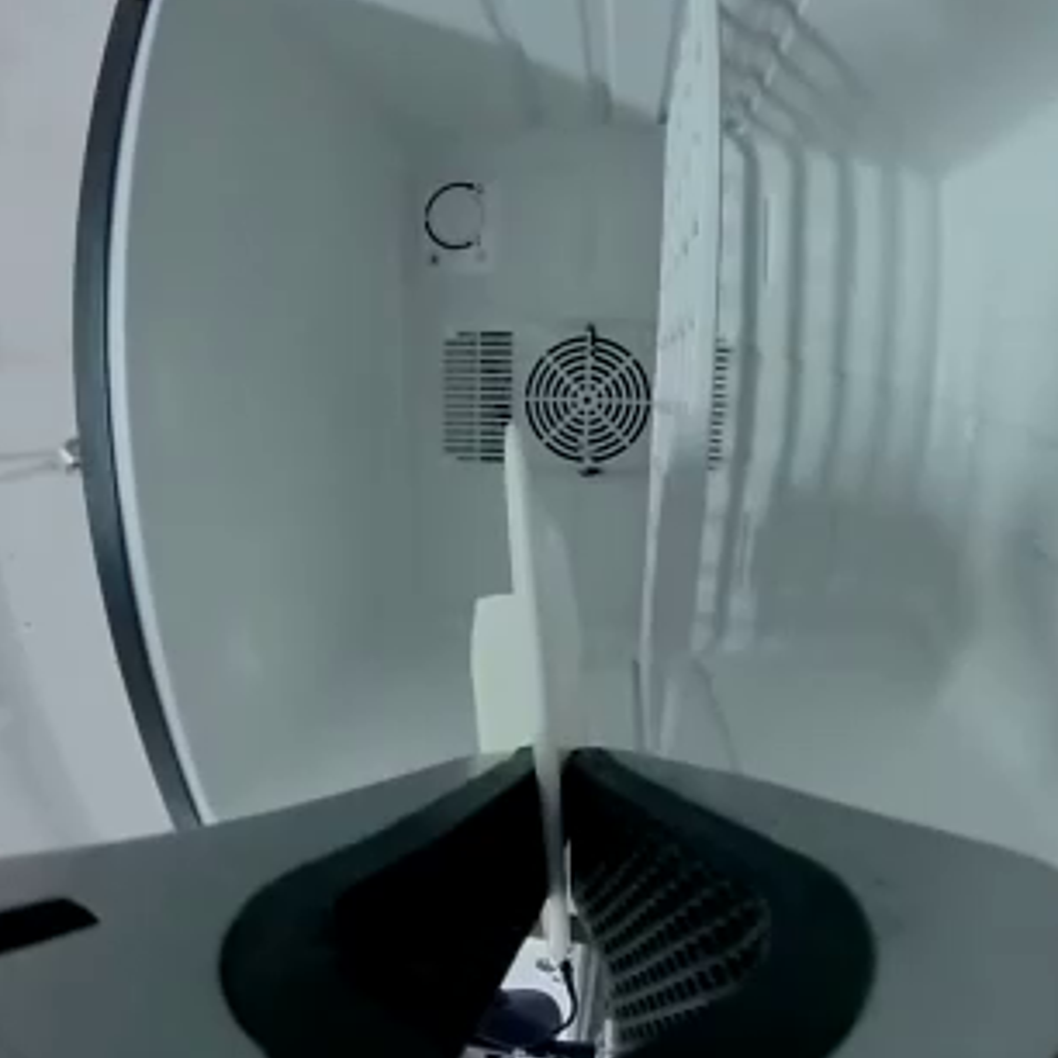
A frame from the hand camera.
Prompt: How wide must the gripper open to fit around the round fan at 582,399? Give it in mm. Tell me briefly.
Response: About 87 mm across.

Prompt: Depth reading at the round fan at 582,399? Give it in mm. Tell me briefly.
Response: About 362 mm.

